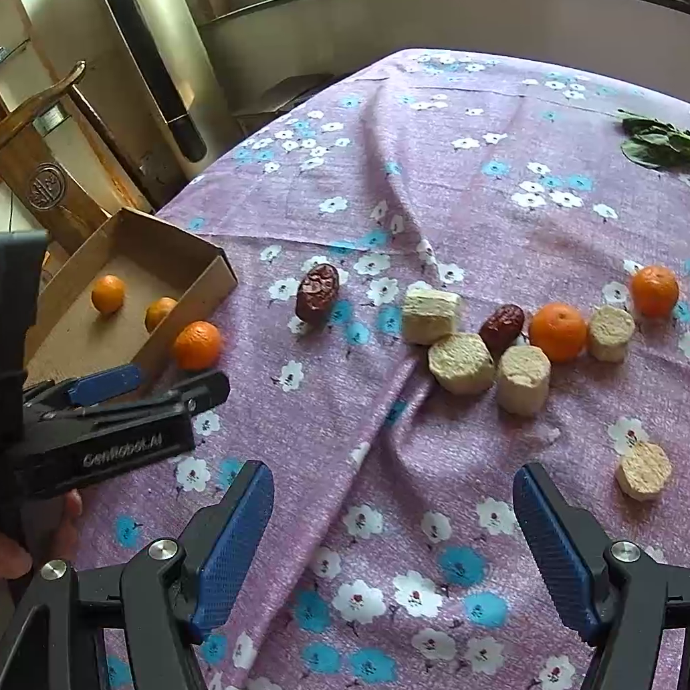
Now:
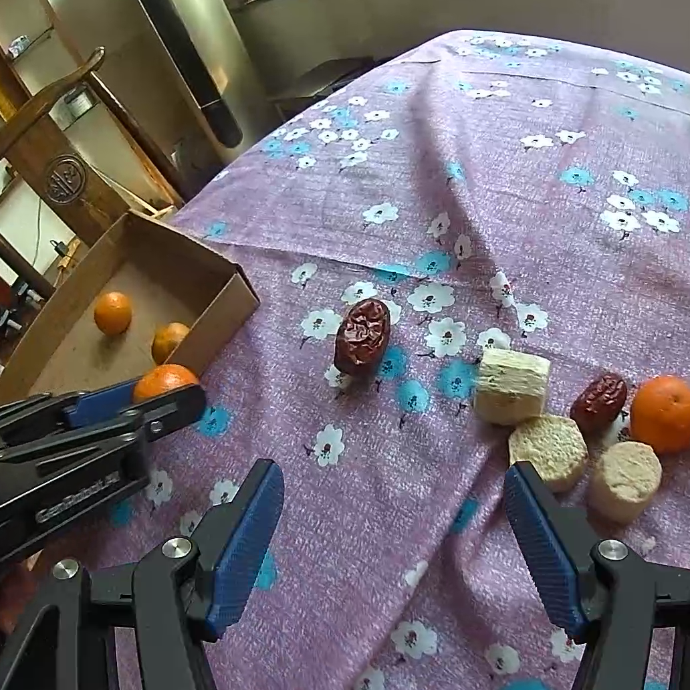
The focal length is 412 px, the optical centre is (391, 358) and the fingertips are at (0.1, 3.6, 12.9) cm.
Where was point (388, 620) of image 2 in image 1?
[339, 491]
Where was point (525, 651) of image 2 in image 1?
[455, 519]
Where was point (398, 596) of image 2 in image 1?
[347, 470]
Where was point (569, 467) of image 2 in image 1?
[476, 366]
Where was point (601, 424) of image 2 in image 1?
[504, 341]
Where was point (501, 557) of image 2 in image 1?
[428, 444]
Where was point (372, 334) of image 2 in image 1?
[324, 288]
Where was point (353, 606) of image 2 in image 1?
[312, 491]
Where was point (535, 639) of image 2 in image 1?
[461, 508]
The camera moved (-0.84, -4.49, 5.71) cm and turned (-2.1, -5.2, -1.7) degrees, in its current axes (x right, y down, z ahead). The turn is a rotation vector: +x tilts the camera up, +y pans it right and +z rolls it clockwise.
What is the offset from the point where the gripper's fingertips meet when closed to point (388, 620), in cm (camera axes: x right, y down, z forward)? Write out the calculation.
Same point in image 1: (339, 491)
Lens distortion: too large to triangulate
Estimated depth ~ 13.6 cm
Right of the camera ~ -0.1 cm
Down from the camera ~ 10.2 cm
Offset = (right, down, depth) - fingertips = (-0.1, 10.2, 13.6) - (0.1, 3.6, 12.9) = (-0.2, 6.6, 0.7) cm
If I closed now, would that point be between the fingertips? no
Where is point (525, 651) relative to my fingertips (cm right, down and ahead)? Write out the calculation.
Same point in image 1: (455, 519)
Lens distortion: too large to triangulate
Estimated depth ~ 12.6 cm
Right of the camera ~ 5.3 cm
Down from the camera ~ 11.6 cm
Offset = (right, down, depth) - fingertips = (5.3, 11.6, 12.6) - (0.1, 3.6, 12.9) = (5.2, 8.0, -0.3) cm
If I closed now, would that point be between the fingertips? no
